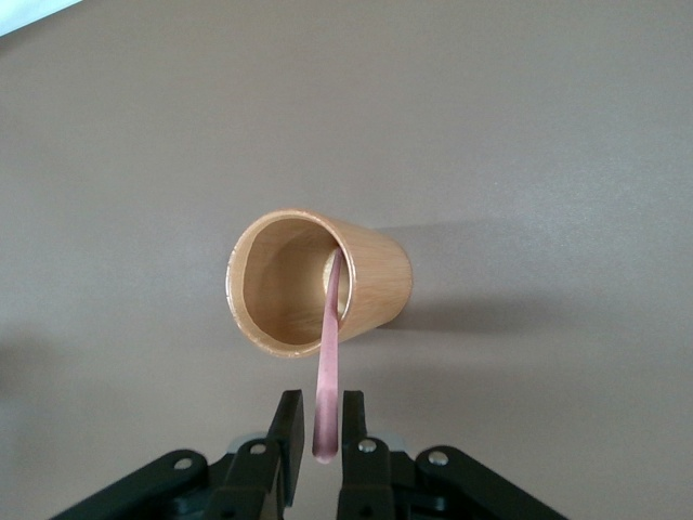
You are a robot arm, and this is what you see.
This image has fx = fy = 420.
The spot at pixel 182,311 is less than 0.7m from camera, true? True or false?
True.
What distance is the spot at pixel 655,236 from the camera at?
0.278m.
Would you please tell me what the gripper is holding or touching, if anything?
A slender pink stick-like object is between the gripper's fingers, though it isn't clear whether they are touching it.
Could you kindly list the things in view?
Cup, pink stick-like object, black gripper fingers, grey surface
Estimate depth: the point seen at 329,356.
0.177m.
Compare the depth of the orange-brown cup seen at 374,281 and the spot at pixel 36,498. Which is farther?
The spot at pixel 36,498.
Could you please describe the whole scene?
A light brown, wood-like cup is seen from above on a plain grey surface, casting a soft shadow to the right. A slender pink stick-like object extends from the cup's opening down to between the two black fingers of a gripper. A pale, bright patch is visible in the top left corner.
